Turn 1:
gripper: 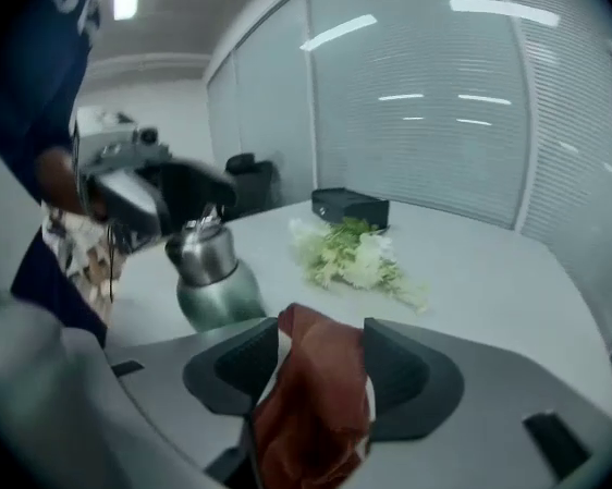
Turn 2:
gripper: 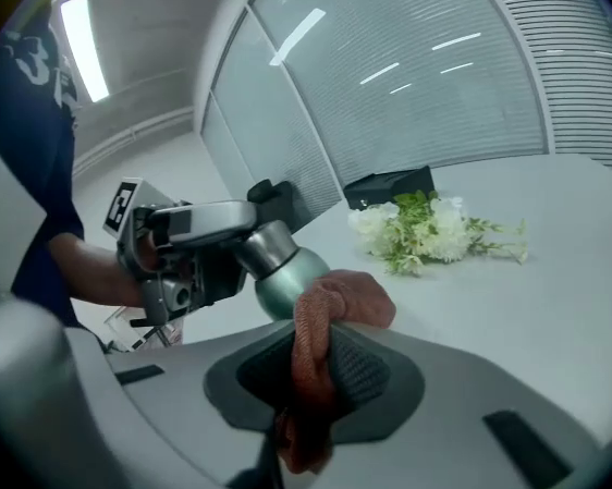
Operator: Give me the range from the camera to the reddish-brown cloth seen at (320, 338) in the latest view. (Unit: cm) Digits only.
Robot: 9.4
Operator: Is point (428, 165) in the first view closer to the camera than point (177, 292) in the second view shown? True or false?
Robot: False
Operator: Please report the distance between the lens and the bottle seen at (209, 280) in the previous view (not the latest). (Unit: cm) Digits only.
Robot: 12.1
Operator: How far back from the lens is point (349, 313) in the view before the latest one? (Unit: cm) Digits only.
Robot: 20.0
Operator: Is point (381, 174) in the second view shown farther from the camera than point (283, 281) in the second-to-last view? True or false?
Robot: True
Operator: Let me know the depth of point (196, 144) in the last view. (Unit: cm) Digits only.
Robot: 229.9
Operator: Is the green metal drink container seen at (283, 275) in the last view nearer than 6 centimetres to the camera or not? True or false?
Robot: False
